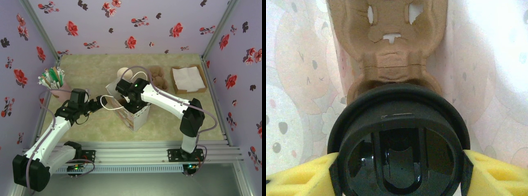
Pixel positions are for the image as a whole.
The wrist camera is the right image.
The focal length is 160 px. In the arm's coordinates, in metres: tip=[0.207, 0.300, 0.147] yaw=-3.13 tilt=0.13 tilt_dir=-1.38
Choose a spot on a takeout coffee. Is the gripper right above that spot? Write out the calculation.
Takeout coffee: at (399, 155)
Spot straight below the gripper: (401, 160)
Error right in the image ≈ -0.001 m
Error up in the image ≈ 0.010 m
Image right, in the arm's axes = (cos(yaw), sin(yaw)) = (cos(-3.13), sin(-3.13)) = (-1.000, -0.012)
Image up, in the arm's axes = (-sin(yaw), cos(yaw)) = (0.012, -1.000)
Move = error right * image right + error up * image up = -0.001 * (-1.000, -0.012) + 0.010 * (0.012, -1.000) = (0.001, -0.010) m
New position = tip + move = (0.207, 0.300) + (0.001, -0.010) = (0.208, 0.290) m
Length of the move = sqrt(0.001^2 + (-0.010)^2) = 0.010 m
Lined up (within 0.02 m)? 0.010 < 0.02, so yes
